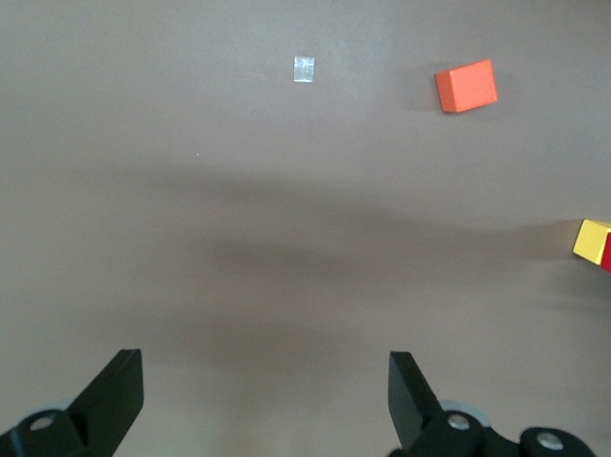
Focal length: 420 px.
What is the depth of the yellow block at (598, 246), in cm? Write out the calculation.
Real size ≈ 5.3 cm
Edge pixels: (593, 261), (608, 223)
Size in pixels = √((608 - 593)² + (261 - 223)²) = 41 px
Depth = focal length × real size / size in pixels = 420 × 5.3 / 41 = 54.3 cm
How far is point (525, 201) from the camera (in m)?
0.564
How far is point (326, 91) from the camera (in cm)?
53.1
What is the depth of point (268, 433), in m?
0.641
